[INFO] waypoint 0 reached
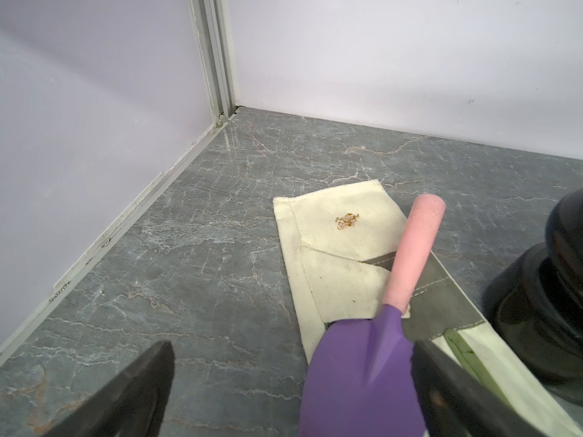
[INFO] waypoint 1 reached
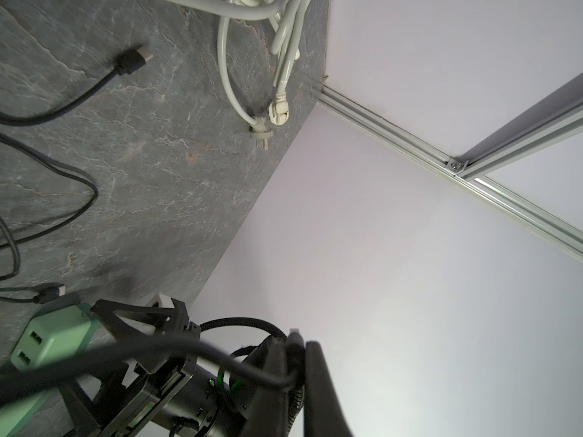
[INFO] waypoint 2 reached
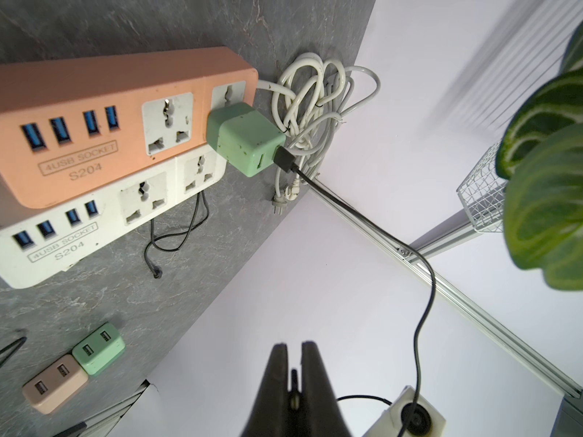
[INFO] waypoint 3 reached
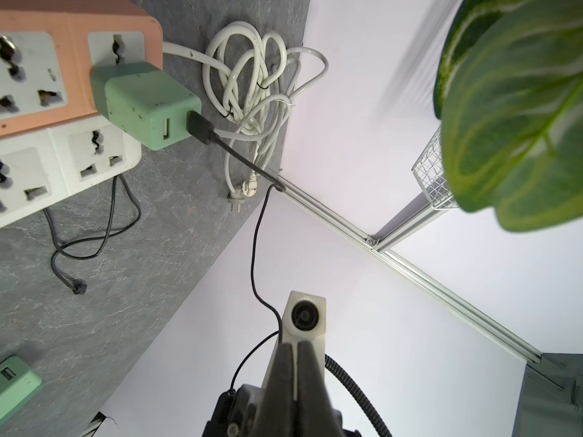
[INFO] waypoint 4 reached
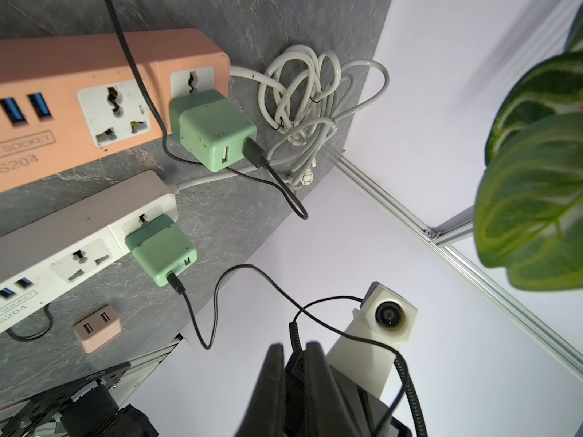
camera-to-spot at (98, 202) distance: 19.1 centimetres.
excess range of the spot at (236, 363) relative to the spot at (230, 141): 54.3 centimetres.
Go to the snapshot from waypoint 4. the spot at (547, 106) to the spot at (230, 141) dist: 15.0 centimetres.
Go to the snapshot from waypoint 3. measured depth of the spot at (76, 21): 11.5 centimetres.
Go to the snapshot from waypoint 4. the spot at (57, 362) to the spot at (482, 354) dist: 95.7 centimetres.
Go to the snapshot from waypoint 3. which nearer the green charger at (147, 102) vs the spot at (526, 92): The spot at (526, 92).
